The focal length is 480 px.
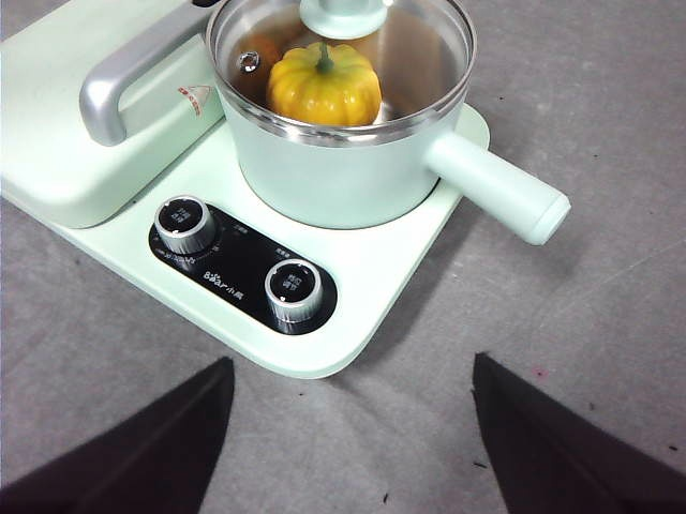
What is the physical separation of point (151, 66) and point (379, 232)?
18.1 cm

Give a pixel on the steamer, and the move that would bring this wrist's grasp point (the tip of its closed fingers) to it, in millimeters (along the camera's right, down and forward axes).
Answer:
(333, 170), offset (-11, -78, 151)

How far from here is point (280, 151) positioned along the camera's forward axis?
0.27 meters

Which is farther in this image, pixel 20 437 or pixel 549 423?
pixel 20 437

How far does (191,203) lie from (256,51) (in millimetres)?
111

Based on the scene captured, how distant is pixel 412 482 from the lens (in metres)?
0.29

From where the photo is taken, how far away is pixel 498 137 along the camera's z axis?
448 millimetres

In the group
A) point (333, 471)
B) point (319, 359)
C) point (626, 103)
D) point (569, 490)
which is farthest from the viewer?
point (626, 103)

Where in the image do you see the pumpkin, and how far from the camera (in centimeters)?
(324,86), 32.3 centimeters

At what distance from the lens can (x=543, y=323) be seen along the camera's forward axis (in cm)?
35.2

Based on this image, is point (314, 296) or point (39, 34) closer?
point (314, 296)

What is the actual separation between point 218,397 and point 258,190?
235mm

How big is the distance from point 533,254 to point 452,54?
0.17 m

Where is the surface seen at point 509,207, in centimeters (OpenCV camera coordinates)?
(8.6, -2.6, 26.4)

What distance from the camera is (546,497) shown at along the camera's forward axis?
0.08m

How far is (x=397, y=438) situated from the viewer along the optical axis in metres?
0.31

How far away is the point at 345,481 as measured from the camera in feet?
0.97

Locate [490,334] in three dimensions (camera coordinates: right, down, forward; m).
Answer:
(0.100, 0.057, 0.347)

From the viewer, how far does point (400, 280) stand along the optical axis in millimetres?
306
